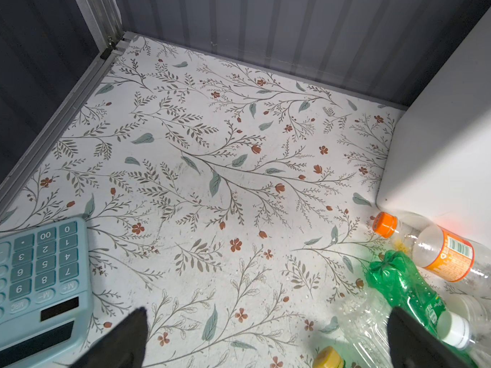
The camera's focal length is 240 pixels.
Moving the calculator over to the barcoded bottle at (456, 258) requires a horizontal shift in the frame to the right.
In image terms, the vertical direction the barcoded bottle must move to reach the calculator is down.
